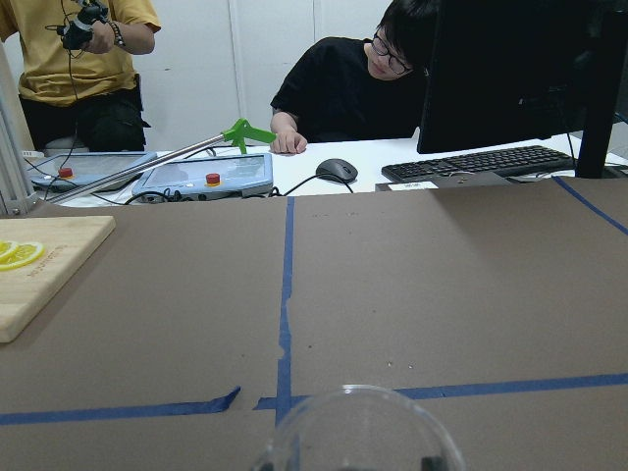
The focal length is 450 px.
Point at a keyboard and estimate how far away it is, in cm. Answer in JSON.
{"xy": [533, 159], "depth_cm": 106.1}
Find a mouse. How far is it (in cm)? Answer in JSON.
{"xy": [339, 167], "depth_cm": 103.2}
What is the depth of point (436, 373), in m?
0.342
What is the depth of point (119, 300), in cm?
44.7
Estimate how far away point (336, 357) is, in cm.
36.2
